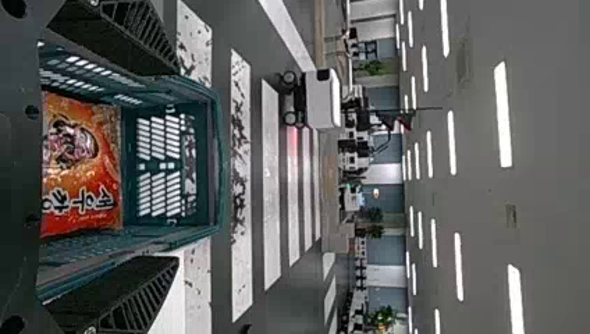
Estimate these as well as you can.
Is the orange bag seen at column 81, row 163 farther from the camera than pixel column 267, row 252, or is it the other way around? pixel column 267, row 252
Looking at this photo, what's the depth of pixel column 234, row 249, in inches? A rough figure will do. 97
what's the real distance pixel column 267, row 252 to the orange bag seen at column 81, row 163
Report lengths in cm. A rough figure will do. 305
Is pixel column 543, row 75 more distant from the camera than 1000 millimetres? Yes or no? yes
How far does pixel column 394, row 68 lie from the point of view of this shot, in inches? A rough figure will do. 570
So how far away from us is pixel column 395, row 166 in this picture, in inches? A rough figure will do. 569
